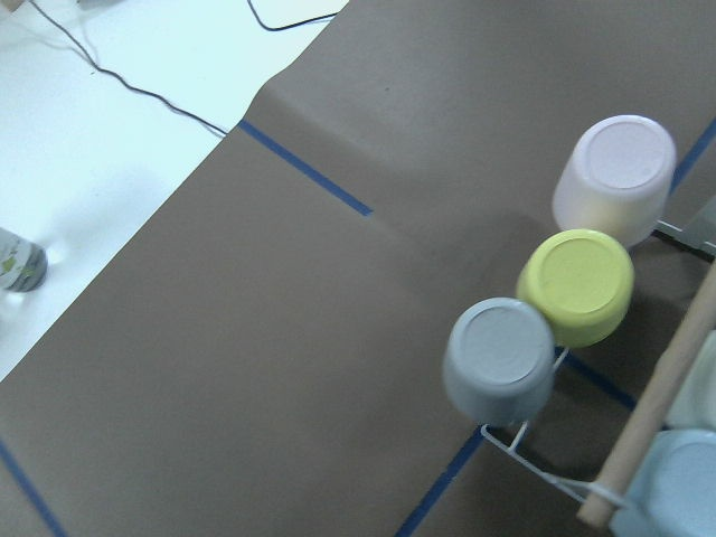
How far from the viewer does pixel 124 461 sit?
1.544 feet

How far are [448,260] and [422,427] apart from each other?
15.0 centimetres

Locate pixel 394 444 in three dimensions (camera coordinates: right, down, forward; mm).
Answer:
(30, 145, 434)

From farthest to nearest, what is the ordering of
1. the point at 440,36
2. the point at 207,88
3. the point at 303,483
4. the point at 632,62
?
the point at 207,88 > the point at 440,36 > the point at 632,62 > the point at 303,483

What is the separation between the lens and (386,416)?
0.442 m

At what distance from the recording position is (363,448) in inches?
17.24

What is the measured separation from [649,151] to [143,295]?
456 millimetres

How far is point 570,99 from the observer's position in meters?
0.502

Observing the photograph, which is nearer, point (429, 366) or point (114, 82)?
point (429, 366)

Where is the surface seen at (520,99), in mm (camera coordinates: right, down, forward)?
(159, -170, 511)

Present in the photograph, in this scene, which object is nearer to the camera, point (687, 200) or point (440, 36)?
point (687, 200)

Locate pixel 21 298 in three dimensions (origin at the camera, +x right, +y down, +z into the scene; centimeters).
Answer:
(-43.6, 3.4, 67.1)

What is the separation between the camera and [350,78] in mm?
555

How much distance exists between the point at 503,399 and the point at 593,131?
0.197 metres

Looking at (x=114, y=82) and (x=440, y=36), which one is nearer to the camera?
(x=440, y=36)

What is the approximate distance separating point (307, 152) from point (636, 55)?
33.5 cm

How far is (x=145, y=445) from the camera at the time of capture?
0.471 meters

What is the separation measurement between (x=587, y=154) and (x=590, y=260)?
77mm

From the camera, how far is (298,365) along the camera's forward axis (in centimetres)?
47.0

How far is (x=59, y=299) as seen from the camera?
2.169 feet

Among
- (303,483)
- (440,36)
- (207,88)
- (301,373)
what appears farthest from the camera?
(207,88)

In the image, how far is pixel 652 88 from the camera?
0.488m

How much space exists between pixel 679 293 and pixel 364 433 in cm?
28.7
